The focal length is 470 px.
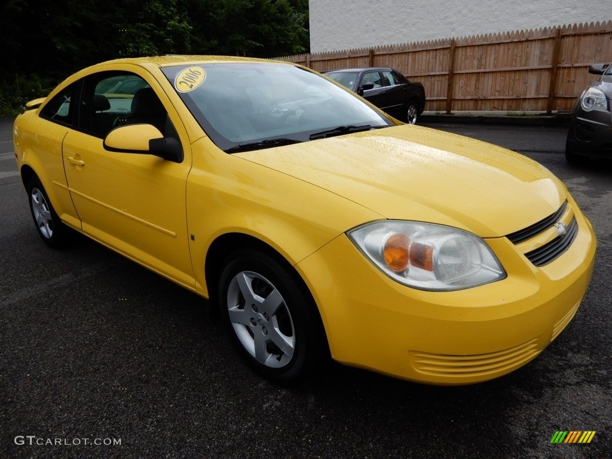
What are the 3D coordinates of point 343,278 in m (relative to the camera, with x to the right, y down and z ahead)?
(0.14, 0.18, 1.70)

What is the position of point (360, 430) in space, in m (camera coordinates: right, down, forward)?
(0.22, 0.81, 1.88)

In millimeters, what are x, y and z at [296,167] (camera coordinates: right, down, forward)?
(-40, -267, 2023)

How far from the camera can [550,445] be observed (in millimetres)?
1774

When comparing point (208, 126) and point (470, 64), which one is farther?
point (470, 64)

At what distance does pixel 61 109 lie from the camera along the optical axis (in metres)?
3.46

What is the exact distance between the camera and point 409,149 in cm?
238

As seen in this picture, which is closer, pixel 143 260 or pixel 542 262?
pixel 542 262

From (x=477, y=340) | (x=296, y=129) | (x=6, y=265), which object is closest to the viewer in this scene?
(x=477, y=340)

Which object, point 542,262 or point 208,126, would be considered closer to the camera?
point 542,262

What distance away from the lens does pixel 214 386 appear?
7.16ft

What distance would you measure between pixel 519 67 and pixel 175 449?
41.2 ft

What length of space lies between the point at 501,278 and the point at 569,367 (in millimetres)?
884

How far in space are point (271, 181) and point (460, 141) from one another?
131cm

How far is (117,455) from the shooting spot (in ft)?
5.92

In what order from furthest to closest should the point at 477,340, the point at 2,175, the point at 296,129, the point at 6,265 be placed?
the point at 2,175, the point at 6,265, the point at 296,129, the point at 477,340

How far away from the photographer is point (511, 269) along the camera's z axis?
171 cm

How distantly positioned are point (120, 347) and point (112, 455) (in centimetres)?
78

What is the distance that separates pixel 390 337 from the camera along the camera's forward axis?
1.67 metres

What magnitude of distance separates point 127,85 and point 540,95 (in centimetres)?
1147

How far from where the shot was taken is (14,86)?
728 inches

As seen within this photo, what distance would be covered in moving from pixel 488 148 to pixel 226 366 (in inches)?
72.6

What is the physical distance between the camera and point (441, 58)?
1300 cm
